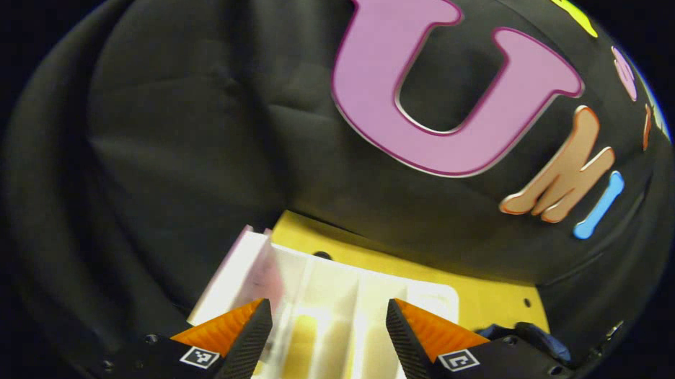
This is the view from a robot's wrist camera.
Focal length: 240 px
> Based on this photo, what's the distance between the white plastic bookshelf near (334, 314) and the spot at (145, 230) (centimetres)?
about 43.9 centimetres
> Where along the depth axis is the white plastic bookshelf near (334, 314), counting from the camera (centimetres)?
about 39.4 centimetres
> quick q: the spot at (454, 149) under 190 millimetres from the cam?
no
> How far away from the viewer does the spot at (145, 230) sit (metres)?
about 0.347 metres
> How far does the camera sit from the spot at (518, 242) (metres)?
about 0.447 metres
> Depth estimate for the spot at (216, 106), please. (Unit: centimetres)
about 32.4 centimetres
